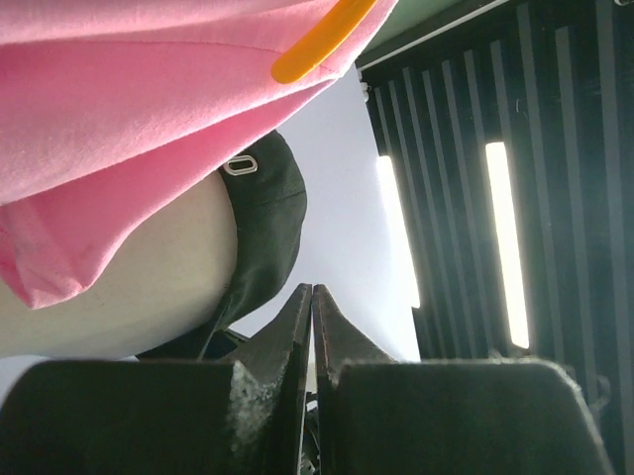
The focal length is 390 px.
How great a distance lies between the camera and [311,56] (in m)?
0.16

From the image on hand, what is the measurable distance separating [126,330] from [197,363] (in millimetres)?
209

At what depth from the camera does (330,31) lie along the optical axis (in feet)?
0.52

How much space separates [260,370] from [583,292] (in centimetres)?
217.9

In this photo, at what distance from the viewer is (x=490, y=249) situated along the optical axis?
228.4cm

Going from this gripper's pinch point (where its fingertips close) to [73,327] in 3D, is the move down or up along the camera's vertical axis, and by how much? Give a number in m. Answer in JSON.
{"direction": "down", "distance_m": 0.027}

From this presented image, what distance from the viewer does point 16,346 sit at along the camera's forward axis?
19.9cm

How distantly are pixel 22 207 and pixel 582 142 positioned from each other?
6.476ft

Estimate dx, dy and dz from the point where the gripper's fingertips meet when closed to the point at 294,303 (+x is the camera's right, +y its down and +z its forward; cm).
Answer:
(-0.4, 0.0, -3.0)

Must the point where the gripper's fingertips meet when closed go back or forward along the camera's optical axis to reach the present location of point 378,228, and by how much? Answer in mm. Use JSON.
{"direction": "forward", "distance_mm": 846}

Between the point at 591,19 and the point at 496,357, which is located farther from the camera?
the point at 496,357

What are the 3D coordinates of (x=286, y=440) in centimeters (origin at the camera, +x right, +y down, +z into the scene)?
(-0.5, 3.1, 5.9)

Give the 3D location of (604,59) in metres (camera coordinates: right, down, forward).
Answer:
(1.093, -0.698, 1.450)

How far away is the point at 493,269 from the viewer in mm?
2312

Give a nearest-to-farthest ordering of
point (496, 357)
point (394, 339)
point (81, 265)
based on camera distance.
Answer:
point (81, 265) < point (394, 339) < point (496, 357)

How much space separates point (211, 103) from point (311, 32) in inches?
2.05

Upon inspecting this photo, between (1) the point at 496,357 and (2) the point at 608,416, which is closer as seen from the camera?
(2) the point at 608,416

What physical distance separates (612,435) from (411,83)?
85.84 inches

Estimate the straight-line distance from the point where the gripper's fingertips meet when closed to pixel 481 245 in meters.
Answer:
2.39

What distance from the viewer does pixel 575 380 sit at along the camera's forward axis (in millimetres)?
2050

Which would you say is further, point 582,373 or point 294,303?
point 582,373

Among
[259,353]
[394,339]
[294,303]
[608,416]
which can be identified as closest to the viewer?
[259,353]

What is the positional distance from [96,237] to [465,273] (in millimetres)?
2595

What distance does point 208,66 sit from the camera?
0.15 meters

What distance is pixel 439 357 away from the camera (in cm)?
300.7

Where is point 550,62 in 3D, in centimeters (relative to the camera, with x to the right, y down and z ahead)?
(100.6, -78.0, 164.7)

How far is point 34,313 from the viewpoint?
19.2cm
